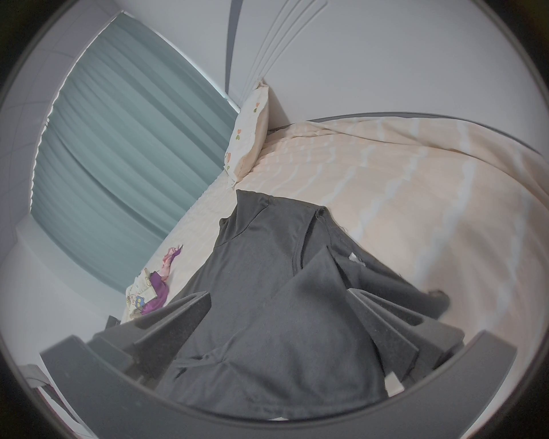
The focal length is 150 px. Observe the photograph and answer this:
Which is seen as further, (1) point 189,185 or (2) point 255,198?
(1) point 189,185

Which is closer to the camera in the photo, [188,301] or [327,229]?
[188,301]

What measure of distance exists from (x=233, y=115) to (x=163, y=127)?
0.695 metres

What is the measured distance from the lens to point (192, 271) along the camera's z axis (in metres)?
0.372

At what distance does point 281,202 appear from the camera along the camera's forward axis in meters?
0.276

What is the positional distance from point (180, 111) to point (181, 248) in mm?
1346

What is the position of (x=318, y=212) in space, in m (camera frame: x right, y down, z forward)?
(0.061, -0.010, 0.198)

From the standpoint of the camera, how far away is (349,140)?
26.5 centimetres

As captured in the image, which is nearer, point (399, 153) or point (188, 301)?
point (188, 301)

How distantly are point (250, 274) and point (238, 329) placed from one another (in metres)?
0.080

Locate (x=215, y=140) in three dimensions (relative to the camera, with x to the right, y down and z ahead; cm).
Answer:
(-58.8, -80.2, 133.7)

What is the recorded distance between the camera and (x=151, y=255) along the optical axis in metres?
1.535

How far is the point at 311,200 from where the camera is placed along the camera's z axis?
0.240 m

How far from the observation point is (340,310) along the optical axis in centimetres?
10.5

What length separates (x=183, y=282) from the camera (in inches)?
14.34

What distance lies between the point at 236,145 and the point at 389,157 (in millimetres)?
539

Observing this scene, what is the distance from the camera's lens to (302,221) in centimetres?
21.3

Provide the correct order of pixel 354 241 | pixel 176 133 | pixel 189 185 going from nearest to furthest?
pixel 354 241 → pixel 176 133 → pixel 189 185

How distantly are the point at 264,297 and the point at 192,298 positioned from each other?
118 millimetres

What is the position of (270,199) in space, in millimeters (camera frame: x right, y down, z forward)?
(-6, -41, 302)

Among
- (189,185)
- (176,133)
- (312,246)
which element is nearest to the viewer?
(312,246)

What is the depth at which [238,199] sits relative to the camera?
354mm

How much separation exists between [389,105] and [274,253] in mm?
319
